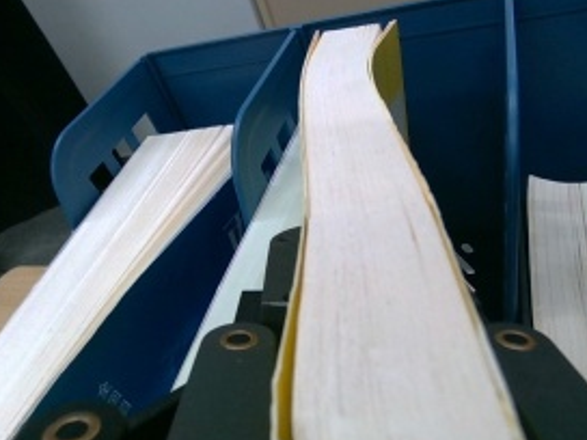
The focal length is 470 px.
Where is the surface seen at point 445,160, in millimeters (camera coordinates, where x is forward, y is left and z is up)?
(225, -73, 29)

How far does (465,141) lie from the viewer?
21.4cm

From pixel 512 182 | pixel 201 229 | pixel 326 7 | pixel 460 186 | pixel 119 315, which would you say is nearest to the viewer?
pixel 512 182

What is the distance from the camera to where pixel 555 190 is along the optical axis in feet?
0.573

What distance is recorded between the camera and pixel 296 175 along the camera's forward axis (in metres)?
0.168

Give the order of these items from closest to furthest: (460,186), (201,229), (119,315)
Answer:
(119,315) → (201,229) → (460,186)

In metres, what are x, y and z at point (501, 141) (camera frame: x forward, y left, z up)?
(0.208, -0.093, 0.035)

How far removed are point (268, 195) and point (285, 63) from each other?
0.056m

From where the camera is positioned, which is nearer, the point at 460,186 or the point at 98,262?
the point at 98,262

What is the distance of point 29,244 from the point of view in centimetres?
164.7

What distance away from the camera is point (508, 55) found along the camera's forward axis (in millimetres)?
131

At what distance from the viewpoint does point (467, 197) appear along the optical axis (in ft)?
0.773

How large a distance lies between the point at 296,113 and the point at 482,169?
0.094 meters

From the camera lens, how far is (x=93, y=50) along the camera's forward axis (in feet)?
5.042

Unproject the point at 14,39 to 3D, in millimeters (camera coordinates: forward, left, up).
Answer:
(1317, 766, 494)

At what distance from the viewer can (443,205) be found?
0.244m

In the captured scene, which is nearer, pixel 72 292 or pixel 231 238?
pixel 72 292

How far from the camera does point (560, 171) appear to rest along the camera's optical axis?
207mm

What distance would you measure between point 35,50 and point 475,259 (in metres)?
1.473

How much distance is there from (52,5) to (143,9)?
29.4 centimetres

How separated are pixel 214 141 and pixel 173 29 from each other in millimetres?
1373

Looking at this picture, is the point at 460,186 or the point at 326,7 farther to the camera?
the point at 326,7

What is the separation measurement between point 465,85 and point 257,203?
0.341 feet
